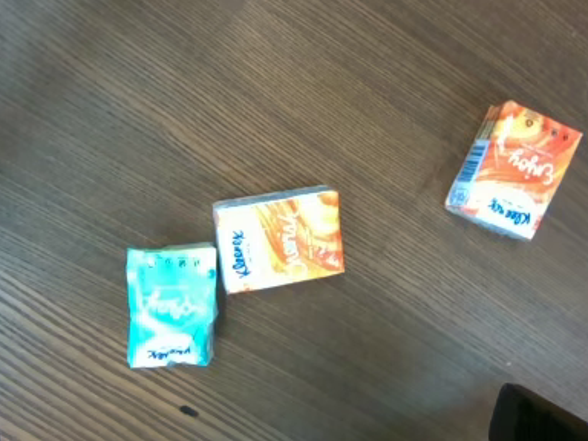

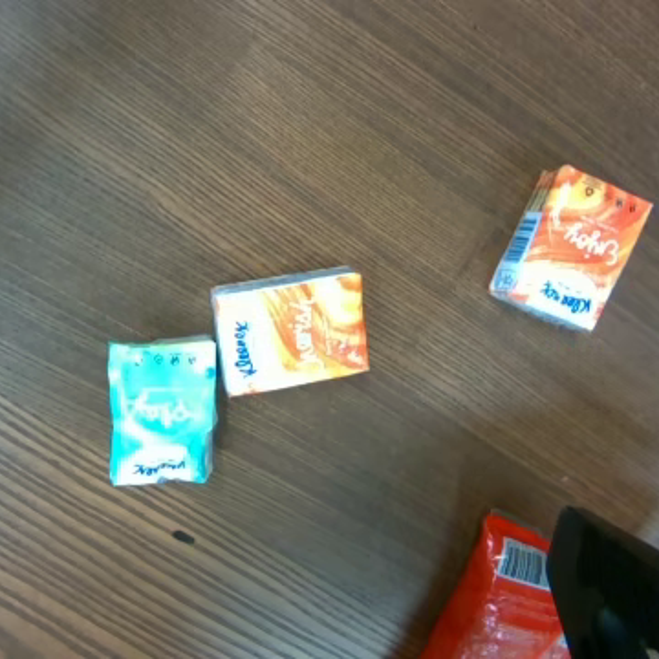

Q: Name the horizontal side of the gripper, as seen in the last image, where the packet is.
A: left
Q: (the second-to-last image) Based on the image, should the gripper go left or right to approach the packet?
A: left
